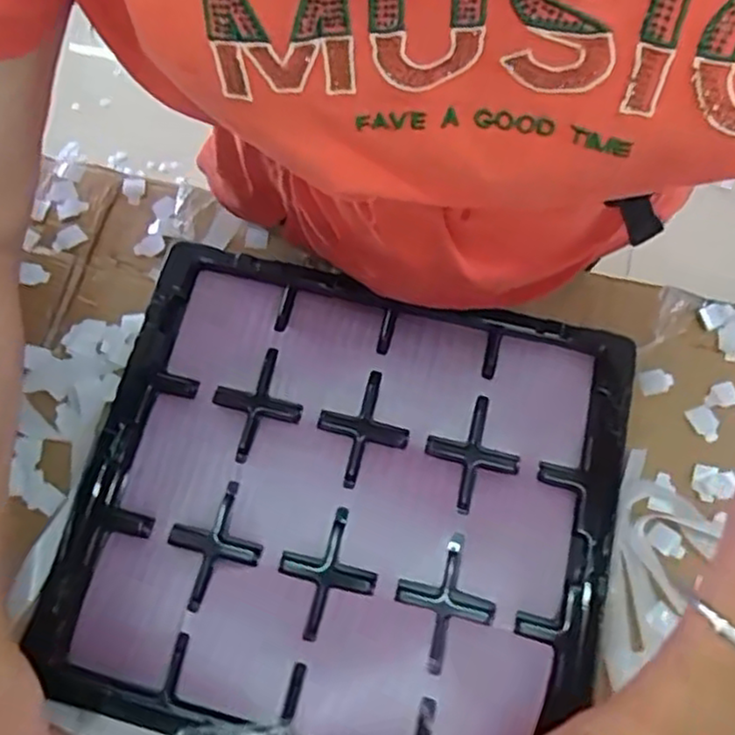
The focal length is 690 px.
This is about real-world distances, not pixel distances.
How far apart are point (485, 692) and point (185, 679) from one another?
19.1cm

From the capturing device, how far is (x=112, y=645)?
0.465 metres

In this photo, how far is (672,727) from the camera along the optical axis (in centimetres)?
33.8

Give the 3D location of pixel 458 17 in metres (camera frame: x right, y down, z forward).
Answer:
(0.029, -0.112, 0.217)

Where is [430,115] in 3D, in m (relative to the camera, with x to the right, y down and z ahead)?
(0.023, -0.093, 0.253)

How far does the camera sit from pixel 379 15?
215 mm

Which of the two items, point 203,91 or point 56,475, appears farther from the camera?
point 56,475

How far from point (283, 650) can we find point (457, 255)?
0.900ft

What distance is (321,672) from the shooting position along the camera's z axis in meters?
0.443

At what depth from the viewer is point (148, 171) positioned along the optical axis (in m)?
1.515

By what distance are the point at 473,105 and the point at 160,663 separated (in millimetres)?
397

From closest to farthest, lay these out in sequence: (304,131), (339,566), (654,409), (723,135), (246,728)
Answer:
(723,135) → (304,131) → (246,728) → (339,566) → (654,409)

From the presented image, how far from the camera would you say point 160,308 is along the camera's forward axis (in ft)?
1.752

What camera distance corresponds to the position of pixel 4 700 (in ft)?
1.244

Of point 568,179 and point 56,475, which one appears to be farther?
point 56,475

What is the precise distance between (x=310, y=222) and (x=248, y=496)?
19.9cm

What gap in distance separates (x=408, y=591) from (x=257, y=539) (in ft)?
0.360

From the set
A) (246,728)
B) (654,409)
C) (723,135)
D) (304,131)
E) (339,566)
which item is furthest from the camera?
(654,409)

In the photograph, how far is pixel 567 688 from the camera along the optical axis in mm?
457

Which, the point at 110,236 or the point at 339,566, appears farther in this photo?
the point at 110,236

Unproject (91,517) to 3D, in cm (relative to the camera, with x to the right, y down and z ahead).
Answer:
(-19.5, 10.6, 48.7)

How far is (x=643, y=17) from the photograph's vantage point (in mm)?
206

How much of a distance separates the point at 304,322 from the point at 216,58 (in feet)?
1.031
